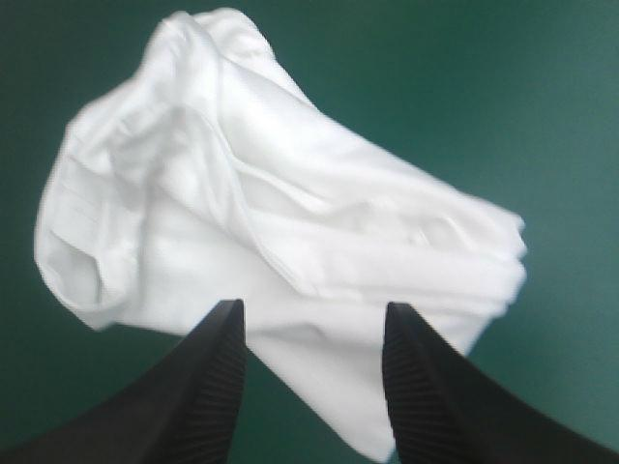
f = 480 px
Of the two, the spot at pixel x=266, y=56 and the spot at pixel x=92, y=67, the farther is the spot at pixel x=92, y=67.
Of the two, the spot at pixel x=274, y=36 and the spot at pixel x=512, y=178, the farther is the spot at pixel x=274, y=36.
Of the two, the spot at pixel x=614, y=378 and the spot at pixel x=192, y=415, the farther is the spot at pixel x=614, y=378.
Measured from the camera, the spot at pixel x=393, y=293 is 9.8in away.
Between the spot at pixel x=614, y=378 and the spot at pixel x=393, y=293, the distance is 4.2in.
Straight-line distance, the spot at pixel x=266, y=56 to the spot at pixel x=92, y=67: 6.3in.
A straight line from the spot at pixel x=192, y=415 to the spot at pixel x=274, y=36 would be 11.1in long.
